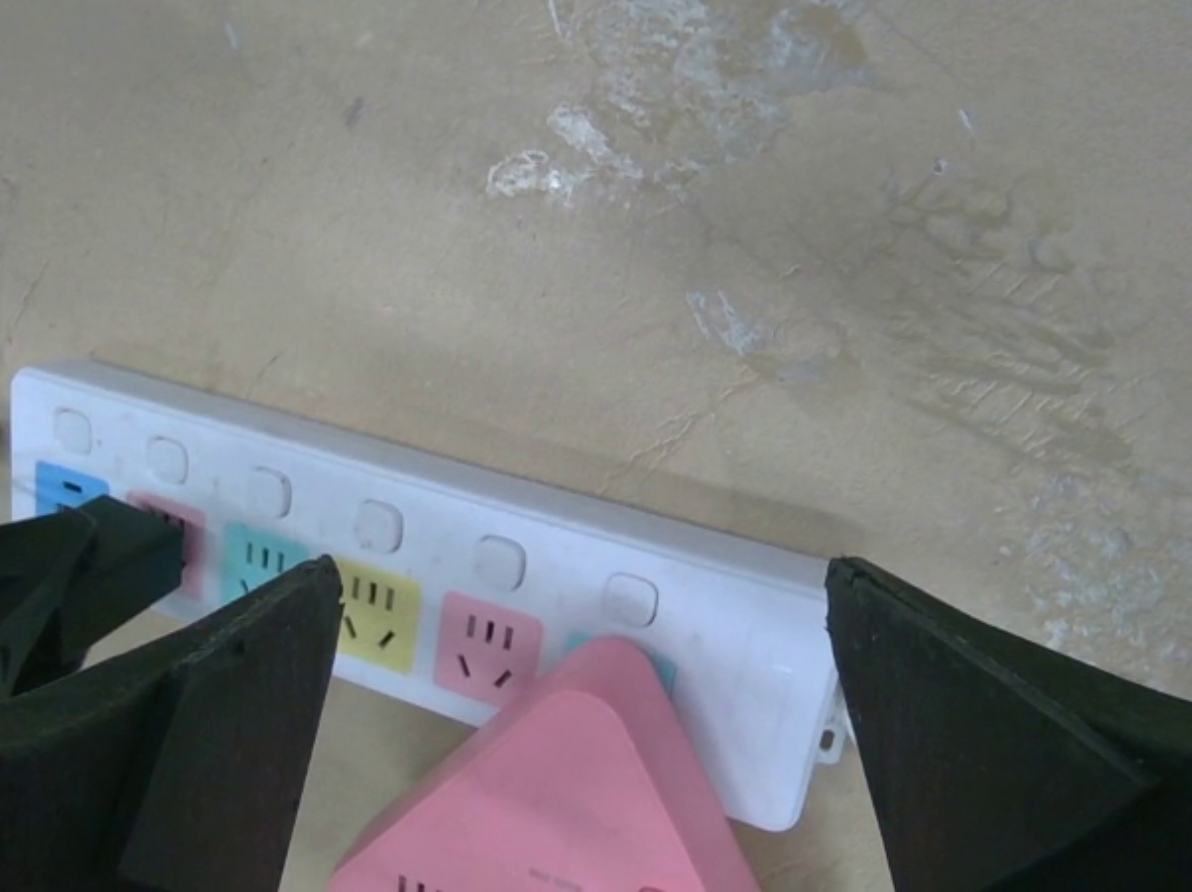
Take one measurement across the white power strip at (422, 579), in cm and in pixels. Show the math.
Real size ≈ 8.0 cm
Opposite edges: (392, 694), (455, 462)
Apparent size = √((455 − 392)² + (694 − 462)²) = 240 px
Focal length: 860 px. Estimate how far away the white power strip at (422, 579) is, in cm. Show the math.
Depth = focal length × real size ÷ apparent size = 860 × 8.0 ÷ 240 = 28.7 cm
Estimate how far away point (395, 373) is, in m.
0.29
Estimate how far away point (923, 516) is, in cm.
25.1
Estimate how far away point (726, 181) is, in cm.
25.0
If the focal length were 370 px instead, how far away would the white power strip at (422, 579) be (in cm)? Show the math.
Depth = focal length × real size ÷ apparent size = 370 × 8.0 ÷ 240 = 12.3 cm
